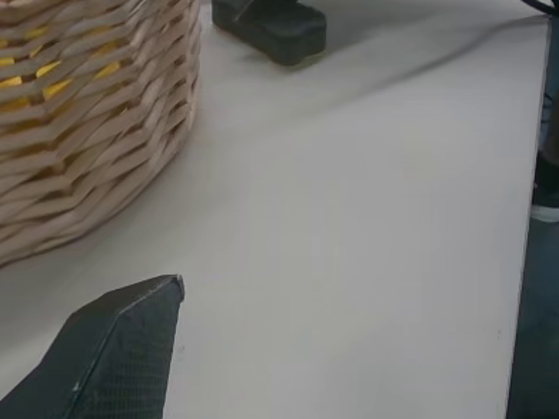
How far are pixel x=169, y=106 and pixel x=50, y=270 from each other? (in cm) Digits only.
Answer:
7.4
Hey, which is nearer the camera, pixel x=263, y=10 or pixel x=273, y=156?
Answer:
pixel x=273, y=156
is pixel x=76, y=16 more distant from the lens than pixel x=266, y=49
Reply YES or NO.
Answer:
NO
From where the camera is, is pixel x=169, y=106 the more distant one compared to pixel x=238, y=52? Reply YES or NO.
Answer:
NO
